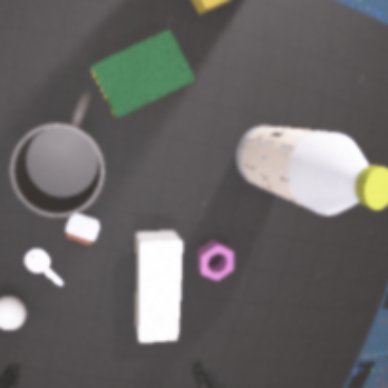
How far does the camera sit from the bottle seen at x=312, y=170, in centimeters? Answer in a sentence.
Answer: Measured from the camera, the bottle seen at x=312, y=170 is 31.9 centimeters away.
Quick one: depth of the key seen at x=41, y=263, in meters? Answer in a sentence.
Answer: The camera is separated from the key seen at x=41, y=263 by 0.428 meters.
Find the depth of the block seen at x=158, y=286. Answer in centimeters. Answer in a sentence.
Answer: The camera is separated from the block seen at x=158, y=286 by 43.1 centimeters.
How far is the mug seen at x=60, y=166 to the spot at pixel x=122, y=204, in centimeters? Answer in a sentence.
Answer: The 3D distance between the mug seen at x=60, y=166 and the spot at pixel x=122, y=204 comes to 8.3 centimeters.
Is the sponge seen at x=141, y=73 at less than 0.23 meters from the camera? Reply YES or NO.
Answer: NO
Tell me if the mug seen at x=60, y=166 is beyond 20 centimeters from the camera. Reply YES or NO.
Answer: YES
